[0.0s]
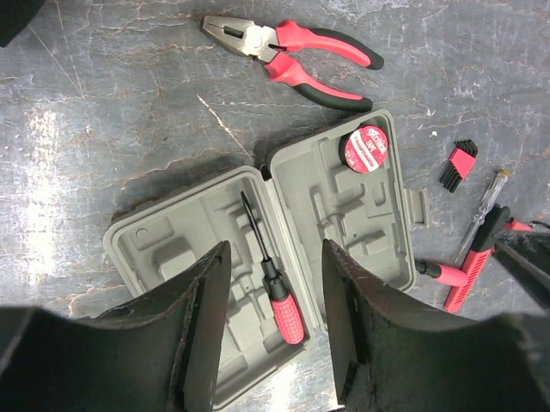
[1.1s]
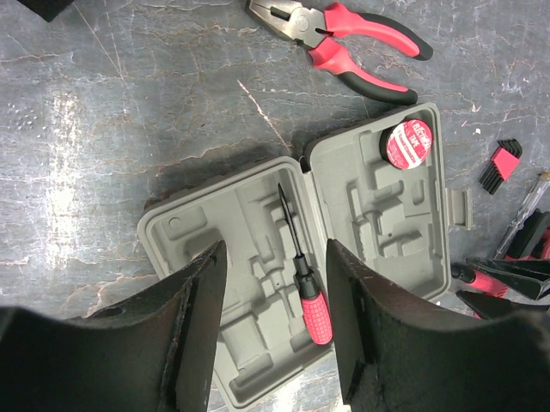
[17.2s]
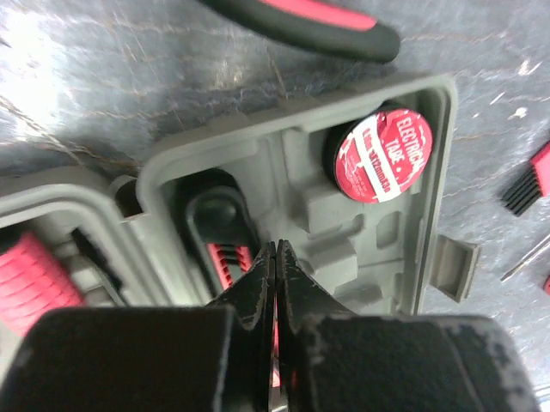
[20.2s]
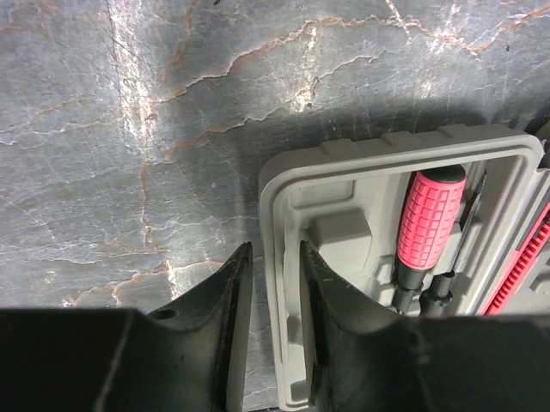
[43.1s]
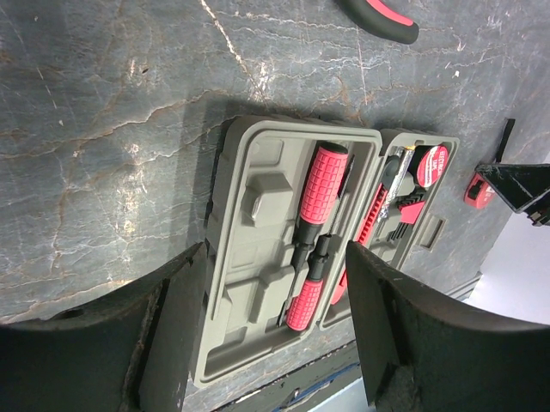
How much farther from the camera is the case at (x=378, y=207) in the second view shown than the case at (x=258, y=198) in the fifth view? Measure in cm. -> 10.9
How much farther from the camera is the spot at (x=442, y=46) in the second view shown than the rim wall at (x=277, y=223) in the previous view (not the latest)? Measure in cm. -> 16.2
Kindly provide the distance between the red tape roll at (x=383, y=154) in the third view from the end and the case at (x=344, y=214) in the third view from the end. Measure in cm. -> 3.4
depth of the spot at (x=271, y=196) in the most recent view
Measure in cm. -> 20.2
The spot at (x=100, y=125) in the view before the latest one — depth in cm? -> 12.0
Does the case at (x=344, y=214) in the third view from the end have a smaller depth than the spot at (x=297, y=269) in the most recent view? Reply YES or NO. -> YES
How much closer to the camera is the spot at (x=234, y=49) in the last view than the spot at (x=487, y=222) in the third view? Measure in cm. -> 5.9
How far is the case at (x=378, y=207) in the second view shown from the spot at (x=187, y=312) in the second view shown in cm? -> 25.0
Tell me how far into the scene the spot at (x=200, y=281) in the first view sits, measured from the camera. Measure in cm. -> 9.8
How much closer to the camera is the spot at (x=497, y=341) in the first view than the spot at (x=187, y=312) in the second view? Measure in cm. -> 4.9
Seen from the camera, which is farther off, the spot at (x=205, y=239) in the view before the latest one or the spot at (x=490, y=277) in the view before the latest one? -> spot at (x=490, y=277) in the view before the latest one
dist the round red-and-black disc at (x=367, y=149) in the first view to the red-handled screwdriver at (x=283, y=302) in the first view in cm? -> 15.7
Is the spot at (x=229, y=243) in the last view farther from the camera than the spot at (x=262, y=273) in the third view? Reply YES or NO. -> YES
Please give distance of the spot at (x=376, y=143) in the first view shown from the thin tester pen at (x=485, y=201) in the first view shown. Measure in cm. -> 22.4
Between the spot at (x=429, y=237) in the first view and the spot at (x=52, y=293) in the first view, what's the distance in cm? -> 38.4
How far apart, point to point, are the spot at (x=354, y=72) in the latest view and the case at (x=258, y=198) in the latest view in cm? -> 10.9
